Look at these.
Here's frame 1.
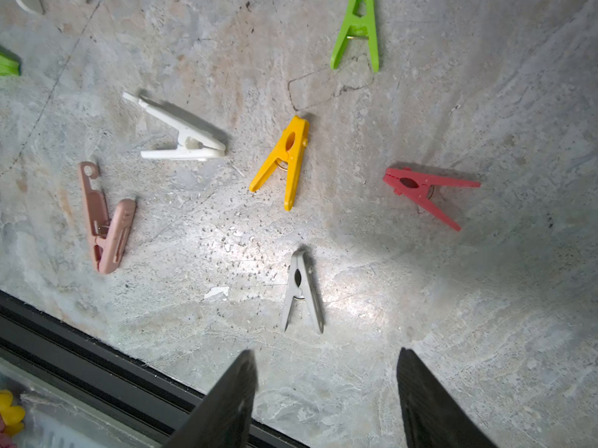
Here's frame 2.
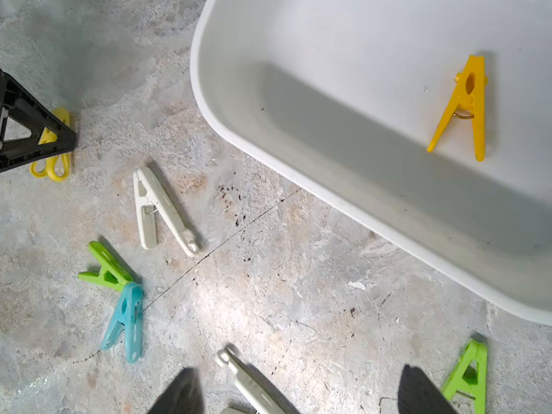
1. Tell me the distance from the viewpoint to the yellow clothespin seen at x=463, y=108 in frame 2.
20.2 cm
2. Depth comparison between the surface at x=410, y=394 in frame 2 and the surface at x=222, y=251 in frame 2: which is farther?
The surface at x=222, y=251 in frame 2
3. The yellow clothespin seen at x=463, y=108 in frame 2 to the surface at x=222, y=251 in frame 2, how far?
18.3 cm
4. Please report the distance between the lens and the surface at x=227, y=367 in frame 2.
26.5 cm
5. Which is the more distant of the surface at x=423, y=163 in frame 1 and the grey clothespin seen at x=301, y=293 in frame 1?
The grey clothespin seen at x=301, y=293 in frame 1
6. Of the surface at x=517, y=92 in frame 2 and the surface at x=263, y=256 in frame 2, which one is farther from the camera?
The surface at x=263, y=256 in frame 2
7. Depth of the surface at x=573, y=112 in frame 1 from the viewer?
13.4 cm
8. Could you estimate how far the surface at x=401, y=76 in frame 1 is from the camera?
15.2 cm
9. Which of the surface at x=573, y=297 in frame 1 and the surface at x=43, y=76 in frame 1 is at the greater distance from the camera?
The surface at x=43, y=76 in frame 1
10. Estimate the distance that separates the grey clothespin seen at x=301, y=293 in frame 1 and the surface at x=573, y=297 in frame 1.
17.7 cm
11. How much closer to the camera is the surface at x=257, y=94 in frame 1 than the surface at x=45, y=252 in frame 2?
14.9 cm
